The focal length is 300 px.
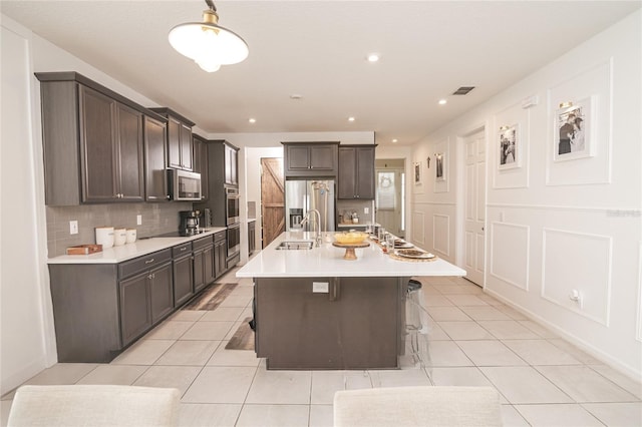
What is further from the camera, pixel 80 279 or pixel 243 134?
pixel 243 134

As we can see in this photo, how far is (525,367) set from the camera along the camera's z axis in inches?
92.5

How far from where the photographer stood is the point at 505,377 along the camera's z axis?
2.23 meters

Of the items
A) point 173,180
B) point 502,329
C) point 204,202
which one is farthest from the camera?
point 204,202

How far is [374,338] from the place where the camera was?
229 centimetres

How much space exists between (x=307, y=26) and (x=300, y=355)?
8.37ft

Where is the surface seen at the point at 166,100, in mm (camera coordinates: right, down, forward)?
(-2052, -1495, 3939)

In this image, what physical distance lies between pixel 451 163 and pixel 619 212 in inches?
121

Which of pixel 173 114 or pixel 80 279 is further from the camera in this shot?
pixel 173 114

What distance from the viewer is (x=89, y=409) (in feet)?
2.65

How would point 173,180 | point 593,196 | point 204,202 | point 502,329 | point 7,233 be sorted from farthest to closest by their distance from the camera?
point 204,202
point 173,180
point 502,329
point 593,196
point 7,233

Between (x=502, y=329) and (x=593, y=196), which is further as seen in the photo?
(x=502, y=329)

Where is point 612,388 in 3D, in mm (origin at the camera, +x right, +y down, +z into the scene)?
(2028, 1218, 2070)

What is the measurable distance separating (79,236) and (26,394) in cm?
236

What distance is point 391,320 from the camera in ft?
7.47

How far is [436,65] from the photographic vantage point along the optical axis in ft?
9.74

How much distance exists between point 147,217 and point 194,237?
639mm

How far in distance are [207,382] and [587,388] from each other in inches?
106

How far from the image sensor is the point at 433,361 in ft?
8.05

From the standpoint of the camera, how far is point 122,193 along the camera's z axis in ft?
9.33

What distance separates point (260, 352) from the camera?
7.57 feet

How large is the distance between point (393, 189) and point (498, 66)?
554 cm

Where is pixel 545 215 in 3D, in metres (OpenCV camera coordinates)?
(2.29, 0.02, 3.04)
